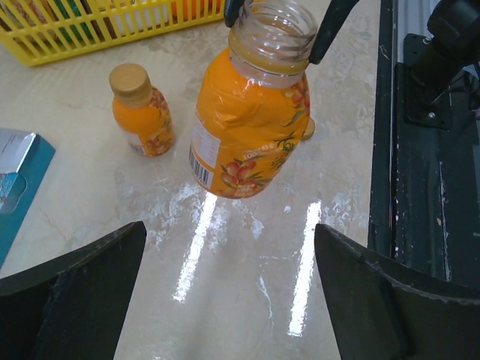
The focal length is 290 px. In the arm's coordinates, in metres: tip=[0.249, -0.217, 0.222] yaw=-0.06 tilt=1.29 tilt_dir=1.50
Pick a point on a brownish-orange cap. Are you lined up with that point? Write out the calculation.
Brownish-orange cap: pixel (130, 85)
Where the gripper would land, going straight down: (231, 282)
Error right in the picture ~ -0.105 m
Error up in the picture ~ 0.176 m
Picture right, in the arm's axes = (cos(yaw), sin(yaw)) = (cos(-0.06), sin(-0.06)) = (0.998, -0.060)
Picture up, in the arm's axes = (-sin(yaw), cos(yaw)) = (0.060, 0.998)
Move = error right * picture right + error up * picture up = -0.105 * (0.998, -0.060) + 0.176 * (0.060, 0.998) = (-0.094, 0.182) m
New position = tip + move = (0.249, -0.217) + (-0.094, 0.182) = (0.155, -0.035) m
Length of the move = sqrt((-0.094)**2 + 0.182**2) = 0.205 m
Lined up (within 0.02 m)? 0.205 >= 0.02, so no
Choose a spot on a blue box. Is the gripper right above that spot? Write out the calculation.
Blue box: pixel (25, 153)
Where the gripper would land, going straight down: (231, 282)
Error right in the picture ~ -0.245 m
Error up in the picture ~ 0.139 m
Picture right, in the arm's axes = (cos(yaw), sin(yaw)) = (cos(-0.06), sin(-0.06)) = (0.998, -0.060)
Picture up, in the arm's axes = (-sin(yaw), cos(yaw)) = (0.060, 0.998)
Move = error right * picture right + error up * picture up = -0.245 * (0.998, -0.060) + 0.139 * (0.060, 0.998) = (-0.236, 0.153) m
New position = tip + move = (0.249, -0.217) + (-0.236, 0.153) = (0.013, -0.064) m
Length of the move = sqrt((-0.236)**2 + 0.153**2) = 0.281 m
Lined up (within 0.02 m)? 0.281 >= 0.02, so no
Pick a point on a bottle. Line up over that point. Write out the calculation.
Bottle: pixel (140, 109)
Where the gripper would land, going straight down: (231, 282)
Error right in the picture ~ -0.101 m
Error up in the picture ~ 0.169 m
Picture right, in the arm's axes = (cos(yaw), sin(yaw)) = (cos(-0.06), sin(-0.06)) = (0.998, -0.060)
Picture up, in the arm's axes = (-sin(yaw), cos(yaw)) = (0.060, 0.998)
Move = error right * picture right + error up * picture up = -0.101 * (0.998, -0.060) + 0.169 * (0.060, 0.998) = (-0.091, 0.175) m
New position = tip + move = (0.249, -0.217) + (-0.091, 0.175) = (0.158, -0.042) m
Length of the move = sqrt((-0.091)**2 + 0.175**2) = 0.197 m
Already lined up (within 0.02 m)? 0.197 >= 0.02, so no
